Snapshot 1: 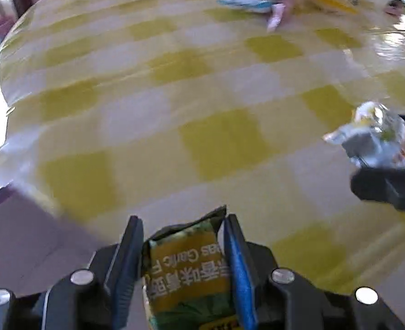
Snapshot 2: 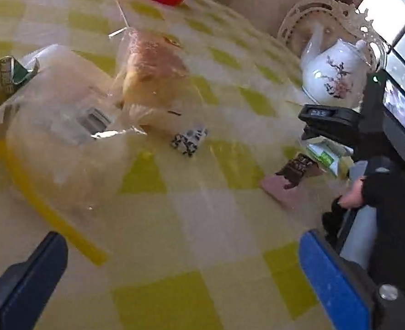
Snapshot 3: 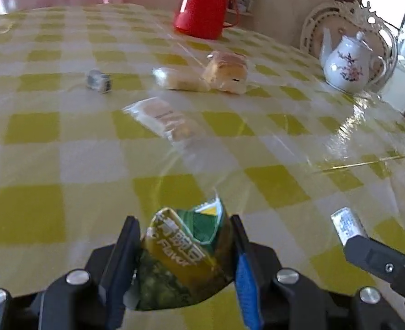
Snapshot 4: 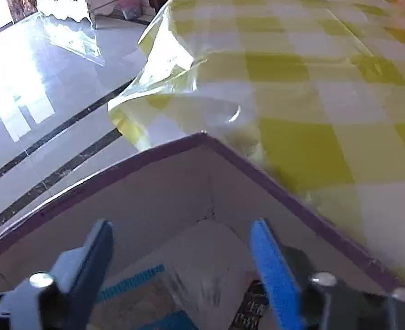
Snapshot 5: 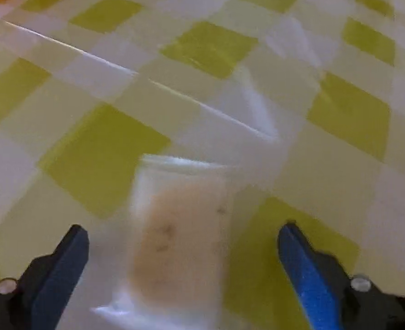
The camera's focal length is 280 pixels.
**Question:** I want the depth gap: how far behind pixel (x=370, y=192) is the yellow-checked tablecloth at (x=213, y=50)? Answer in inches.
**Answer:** 2.2 inches

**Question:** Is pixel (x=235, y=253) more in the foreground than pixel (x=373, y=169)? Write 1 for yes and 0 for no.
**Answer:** 1

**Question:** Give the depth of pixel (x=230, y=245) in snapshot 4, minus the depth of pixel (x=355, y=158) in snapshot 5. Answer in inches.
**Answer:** 5.1 inches

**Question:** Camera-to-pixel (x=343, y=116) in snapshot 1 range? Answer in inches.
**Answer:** 9.0 inches

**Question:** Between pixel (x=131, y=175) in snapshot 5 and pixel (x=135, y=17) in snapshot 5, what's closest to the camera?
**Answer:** Pixel (x=131, y=175) in snapshot 5

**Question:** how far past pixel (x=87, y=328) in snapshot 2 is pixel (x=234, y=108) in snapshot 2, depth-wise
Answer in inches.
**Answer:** 8.7 inches

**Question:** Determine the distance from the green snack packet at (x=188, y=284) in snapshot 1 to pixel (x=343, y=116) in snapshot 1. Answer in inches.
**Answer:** 8.2 inches

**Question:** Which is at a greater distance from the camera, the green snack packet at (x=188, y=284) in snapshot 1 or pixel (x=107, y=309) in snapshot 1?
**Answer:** The green snack packet at (x=188, y=284) in snapshot 1

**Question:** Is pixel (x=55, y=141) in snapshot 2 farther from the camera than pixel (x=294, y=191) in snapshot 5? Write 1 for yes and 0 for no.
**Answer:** 0

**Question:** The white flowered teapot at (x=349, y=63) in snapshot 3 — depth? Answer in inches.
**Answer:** 23.9 inches

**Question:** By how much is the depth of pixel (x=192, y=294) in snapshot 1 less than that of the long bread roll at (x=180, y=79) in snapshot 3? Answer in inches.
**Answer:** 11.7 inches

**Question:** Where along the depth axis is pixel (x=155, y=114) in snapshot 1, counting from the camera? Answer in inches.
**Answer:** 9.2 inches

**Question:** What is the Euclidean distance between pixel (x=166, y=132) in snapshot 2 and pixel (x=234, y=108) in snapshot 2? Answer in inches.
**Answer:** 5.0 inches

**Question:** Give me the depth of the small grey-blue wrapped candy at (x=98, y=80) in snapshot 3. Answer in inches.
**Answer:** 12.7 inches

